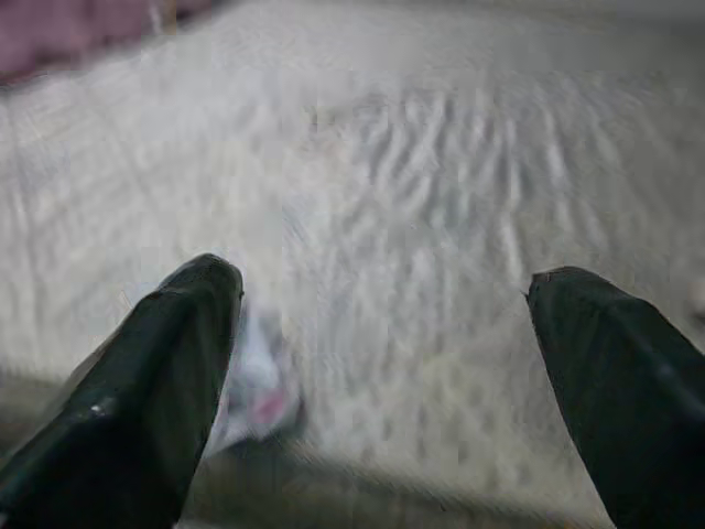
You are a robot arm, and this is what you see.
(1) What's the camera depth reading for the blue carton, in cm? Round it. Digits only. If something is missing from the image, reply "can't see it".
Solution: can't see it
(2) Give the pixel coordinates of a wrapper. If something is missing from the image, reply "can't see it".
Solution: x=255, y=389
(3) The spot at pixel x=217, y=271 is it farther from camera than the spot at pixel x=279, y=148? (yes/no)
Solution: no
